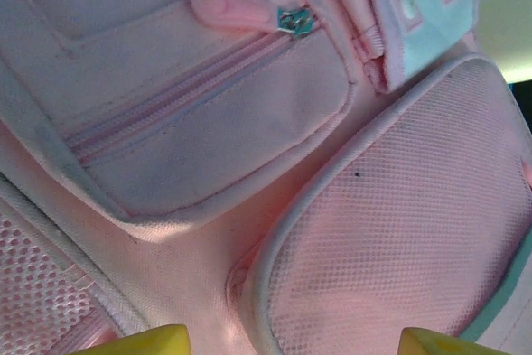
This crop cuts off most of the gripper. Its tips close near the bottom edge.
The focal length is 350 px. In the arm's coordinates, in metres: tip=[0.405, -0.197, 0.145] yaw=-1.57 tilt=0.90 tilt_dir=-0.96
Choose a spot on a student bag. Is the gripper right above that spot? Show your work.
Student bag: at (406, 252)
Where the gripper would land: (214, 315)
Offset right in the image ≈ 0.070 m
Offset up in the image ≈ 0.019 m
Image right, in the arm's axes = (cos(yaw), sin(yaw)) = (cos(-1.57), sin(-1.57)) = (0.001, -1.000)
Image up, in the arm's axes = (-sin(yaw), cos(yaw)) = (1.000, 0.001)
Move = offset right * image right + offset up * image up = 0.070 * (0.001, -1.000) + 0.019 * (1.000, 0.001) = (0.019, -0.070) m
Target = tip + move = (0.405, -0.197) + (0.019, -0.070) = (0.424, -0.267) m
Length of the move = sqrt(0.019^2 + (-0.070)^2) = 0.073 m
Lined up (within 0.02 m)? 0.073 >= 0.02, so no
